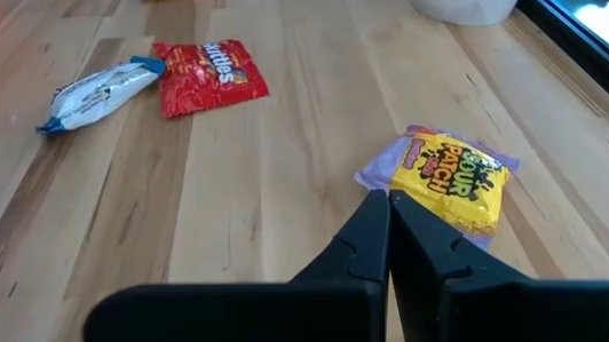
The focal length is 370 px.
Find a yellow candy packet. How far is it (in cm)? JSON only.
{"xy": [439, 166], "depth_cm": 20.7}
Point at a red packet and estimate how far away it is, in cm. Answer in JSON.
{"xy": [213, 79], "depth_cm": 26.8}
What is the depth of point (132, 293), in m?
0.04
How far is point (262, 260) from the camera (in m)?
0.18
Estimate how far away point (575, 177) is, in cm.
23.3
